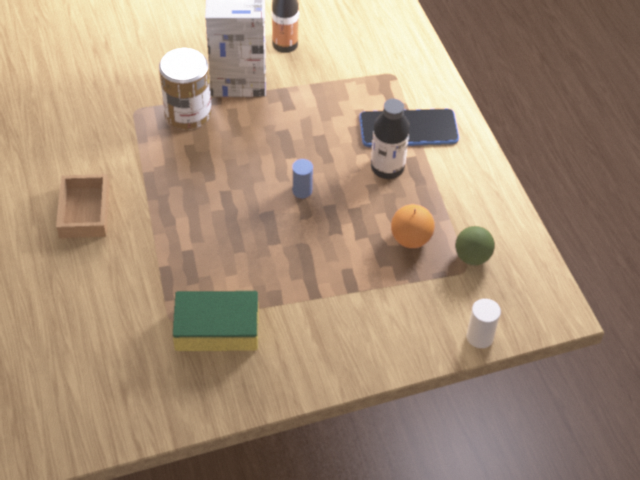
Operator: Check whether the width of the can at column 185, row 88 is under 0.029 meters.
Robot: No.
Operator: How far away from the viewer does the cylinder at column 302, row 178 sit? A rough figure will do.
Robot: The picture puts the cylinder at column 302, row 178 at a depth of 1.7 meters.
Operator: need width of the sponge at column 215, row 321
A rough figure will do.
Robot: Side to side, the width of the sponge at column 215, row 321 is about 0.1 meters.
